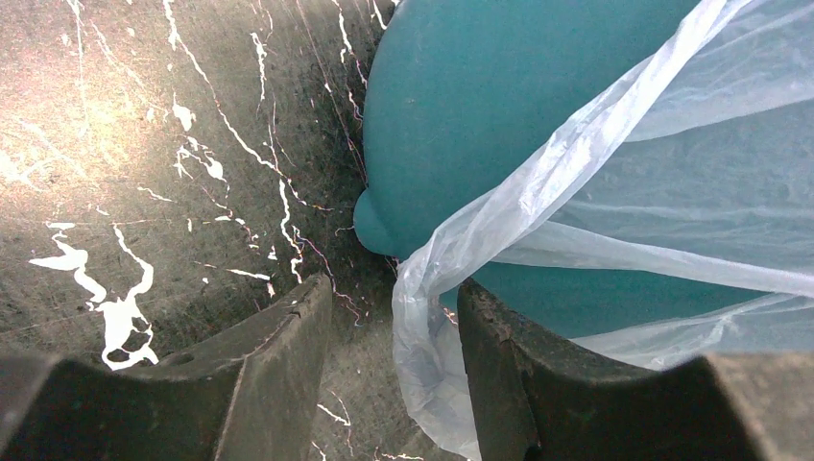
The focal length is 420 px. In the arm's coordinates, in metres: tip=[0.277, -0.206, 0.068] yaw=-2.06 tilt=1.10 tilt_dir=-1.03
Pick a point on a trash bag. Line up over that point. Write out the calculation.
Trash bag: at (662, 187)
Spot straight below the gripper: (392, 283)
Error right in the picture ≈ 0.030 m
Error up in the picture ≈ 0.032 m
Picture right, in the arm's axes = (cos(yaw), sin(yaw)) = (cos(-2.06), sin(-2.06)) = (-0.470, -0.883)
Picture up, in the arm's axes = (-sin(yaw), cos(yaw)) = (0.883, -0.470)
Move = error right × picture right + error up × picture up = 0.030 × (-0.470, -0.883) + 0.032 × (0.883, -0.470) = (0.014, -0.042) m
New position = tip + move = (0.277, -0.206) + (0.014, -0.042) = (0.291, -0.248) m
Length of the move = √(0.014² + (-0.042)²) = 0.044 m
Lined up to begin with (within 0.02 m)? 0.044 ≥ 0.02, so no
